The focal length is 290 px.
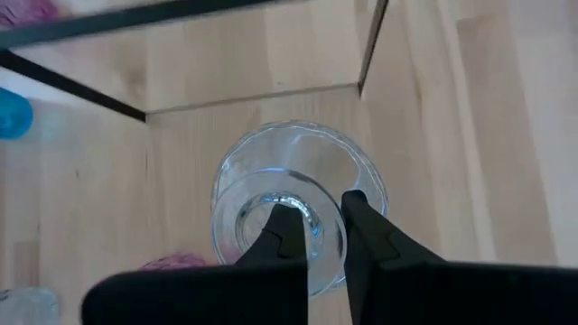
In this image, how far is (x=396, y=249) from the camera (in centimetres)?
6.5

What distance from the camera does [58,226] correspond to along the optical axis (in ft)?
1.073

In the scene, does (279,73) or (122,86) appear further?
(122,86)

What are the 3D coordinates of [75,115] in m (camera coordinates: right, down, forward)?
(-0.248, -0.052, 0.338)

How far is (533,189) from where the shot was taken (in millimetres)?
257

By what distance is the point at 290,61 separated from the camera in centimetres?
30.4

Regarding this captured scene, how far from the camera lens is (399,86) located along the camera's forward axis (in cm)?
28.4

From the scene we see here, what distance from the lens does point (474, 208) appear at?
0.263 m

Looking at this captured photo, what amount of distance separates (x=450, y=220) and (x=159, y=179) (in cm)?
29.1

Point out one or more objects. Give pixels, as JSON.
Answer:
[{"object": "clear vase", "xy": [298, 203]}]

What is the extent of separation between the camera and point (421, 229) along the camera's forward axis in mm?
268

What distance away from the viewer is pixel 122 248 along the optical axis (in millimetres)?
311

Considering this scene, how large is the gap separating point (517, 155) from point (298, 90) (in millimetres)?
210

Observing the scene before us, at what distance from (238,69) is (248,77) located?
1.5cm

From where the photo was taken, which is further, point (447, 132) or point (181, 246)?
point (181, 246)

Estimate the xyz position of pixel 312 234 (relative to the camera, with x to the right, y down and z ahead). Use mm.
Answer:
(9, 26, 104)

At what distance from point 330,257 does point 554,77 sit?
29.9 cm
